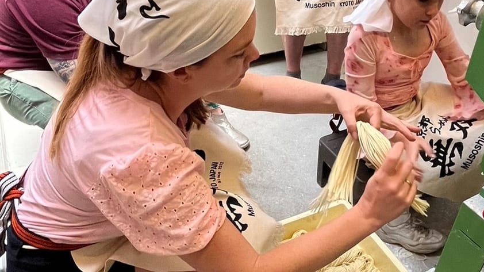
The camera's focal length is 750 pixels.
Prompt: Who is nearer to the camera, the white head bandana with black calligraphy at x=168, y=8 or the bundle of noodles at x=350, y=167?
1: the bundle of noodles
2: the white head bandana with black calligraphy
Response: 2

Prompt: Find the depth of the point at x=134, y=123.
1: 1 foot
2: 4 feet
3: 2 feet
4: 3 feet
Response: 2

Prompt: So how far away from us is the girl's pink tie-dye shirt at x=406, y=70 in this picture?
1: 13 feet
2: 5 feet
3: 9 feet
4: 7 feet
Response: 4

